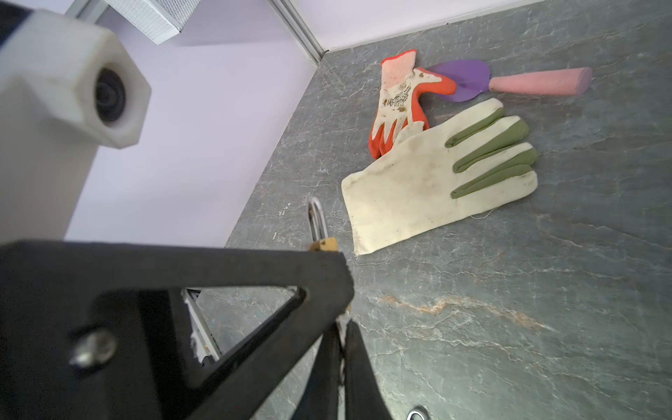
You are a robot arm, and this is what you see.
### I'd like to know which is nearer the camera: the point at <454, 304> or the cream glove @ <436, 189>. Use a full sentence.
In this photo, of the point at <454, 304> and the cream glove @ <436, 189>, the one closer to the camera is the point at <454, 304>.

### distance the point at <353, 261> and the purple trowel @ <462, 79>
Answer in inches. Use a full sentence.
The actual distance between the point at <353, 261> and the purple trowel @ <462, 79> is close to 12.2 inches.

### How far away does the orange glove @ <396, 105> sit from the point where this was shot? Answer in inches. Use a full sentence.
From where the picture was taken, the orange glove @ <396, 105> is about 16.0 inches away.

### What depth would a depth sensor at the camera report for the purple trowel @ <462, 79>? Answer in inches. Use a full sentence.
The depth at the purple trowel @ <462, 79> is 14.3 inches.

### How far is it from the orange glove @ <396, 105> over to the cream glove @ <436, 189>? Answer in inches. Use a full sentence.
The direct distance between the orange glove @ <396, 105> and the cream glove @ <436, 189> works out to 6.6 inches.

